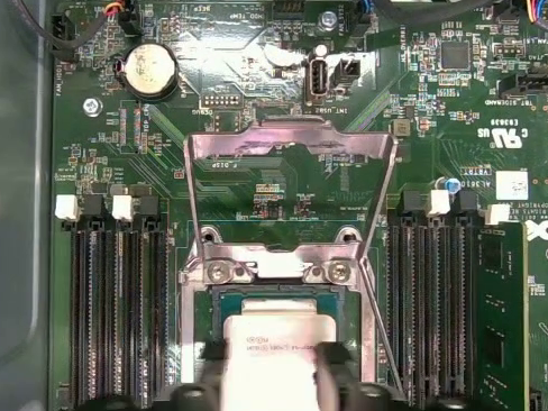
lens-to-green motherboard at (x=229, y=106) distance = 17.7 cm
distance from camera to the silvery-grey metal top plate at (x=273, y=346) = 16.9 cm
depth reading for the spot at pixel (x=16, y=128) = 15.0 cm
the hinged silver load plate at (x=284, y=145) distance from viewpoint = 17.7 cm
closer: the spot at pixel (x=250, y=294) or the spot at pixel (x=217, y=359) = The spot at pixel (x=217, y=359)
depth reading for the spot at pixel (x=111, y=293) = 17.2 cm
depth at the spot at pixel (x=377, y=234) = 18.0 cm
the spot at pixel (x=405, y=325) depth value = 17.9 cm
